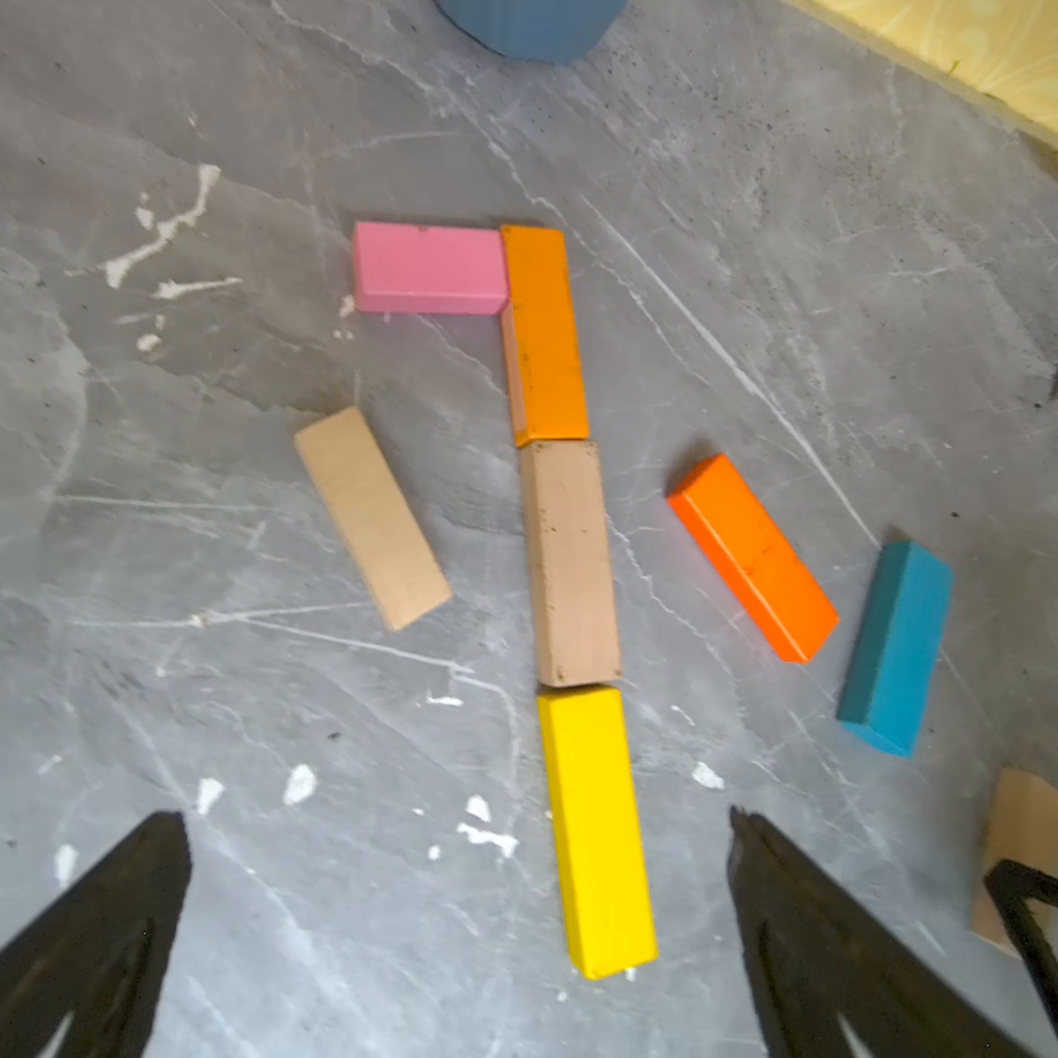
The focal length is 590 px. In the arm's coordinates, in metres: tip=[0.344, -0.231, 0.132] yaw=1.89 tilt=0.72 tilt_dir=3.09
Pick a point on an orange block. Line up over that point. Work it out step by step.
Orange block: pixel (548, 333)
Where the gripper would land: (341, 730)
Offset right in the picture ≈ 0.078 m
Offset up in the picture ≈ 0.145 m
Picture right, in the arm's axes = (cos(yaw), sin(yaw)) = (cos(1.89), sin(1.89)) = (-0.314, 0.949)
Picture up, in the arm's axes = (-sin(yaw), cos(yaw)) = (-0.949, -0.314)
Move = offset right × picture right + offset up × picture up = 0.078 × (-0.314, 0.949) + 0.145 × (-0.949, -0.314) = (-0.162, 0.028) m
New position = tip + move = (0.344, -0.231) + (-0.162, 0.028) = (0.182, -0.203) m
Distance to move = √((-0.162)² + 0.028²) = 0.164 m
Already lined up (within 0.02 m)? 0.164 ≥ 0.02, so no
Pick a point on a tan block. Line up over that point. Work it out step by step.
Tan block: pixel (570, 562)
Where the gripper would land: (341, 730)
Offset right in the picture ≈ 0.085 m
Offset up in the picture ≈ 0.056 m
Picture right, in the arm's axes = (cos(yaw), sin(yaw)) = (cos(1.89), sin(1.89)) = (-0.314, 0.949)
Picture up, in the arm's axes = (-sin(yaw), cos(yaw)) = (-0.949, -0.314)
Move = offset right × picture right + offset up × picture up = 0.085 × (-0.314, 0.949) + 0.056 × (-0.949, -0.314) = (-0.080, 0.063) m
New position = tip + move = (0.344, -0.231) + (-0.080, 0.063) = (0.264, -0.168) m
Distance to move = √((-0.080)² + 0.063²) = 0.102 m
Already lined up (within 0.02 m)? 0.102 ≥ 0.02, so no
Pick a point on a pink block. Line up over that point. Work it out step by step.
Pink block: pixel (429, 267)
Where the gripper would land: (341, 730)
Offset right in the picture ≈ 0.027 m
Offset up in the picture ≈ 0.164 m
Picture right, in the arm's axes = (cos(yaw), sin(yaw)) = (cos(1.89), sin(1.89)) = (-0.314, 0.949)
Picture up, in the arm's axes = (-sin(yaw), cos(yaw)) = (-0.949, -0.314)
Move = offset right × picture right + offset up × picture up = 0.027 × (-0.314, 0.949) + 0.164 × (-0.949, -0.314) = (-0.164, -0.026) m
New position = tip + move = (0.344, -0.231) + (-0.164, -0.026) = (0.180, -0.257) m
Distance to move = √((-0.164)² + (-0.026)²) = 0.166 m
Already lined up (within 0.02 m)? 0.166 ≥ 0.02, so no
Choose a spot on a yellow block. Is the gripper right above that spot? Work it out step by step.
Yellow block: pixel (597, 830)
Where the gripper would land: (341, 730)
Offset right in the picture ≈ 0.092 m
Offset up in the picture ≈ -0.035 m
Picture right, in the arm's axes = (cos(yaw), sin(yaw)) = (cos(1.89), sin(1.89)) = (-0.314, 0.949)
Picture up, in the arm's axes = (-sin(yaw), cos(yaw)) = (-0.949, -0.314)
Move = offset right × picture right + offset up × picture up = 0.092 × (-0.314, 0.949) + (-0.035) × (-0.949, -0.314) = (0.004, 0.098) m
New position = tip + move = (0.344, -0.231) + (0.004, 0.098) = (0.348, -0.133) m
Distance to move = √(0.004² + 0.098²) = 0.098 m
Lined up (within 0.02 m)? 0.098 ≥ 0.02, so no
